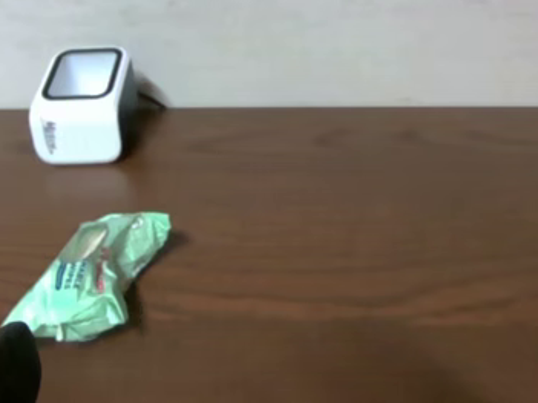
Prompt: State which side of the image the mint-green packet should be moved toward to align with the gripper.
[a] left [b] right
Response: b

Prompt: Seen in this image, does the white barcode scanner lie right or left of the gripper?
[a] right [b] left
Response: b

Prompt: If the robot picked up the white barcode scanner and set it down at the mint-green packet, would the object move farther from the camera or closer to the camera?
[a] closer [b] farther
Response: a

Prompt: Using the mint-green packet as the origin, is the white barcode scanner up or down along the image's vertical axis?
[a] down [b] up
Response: b

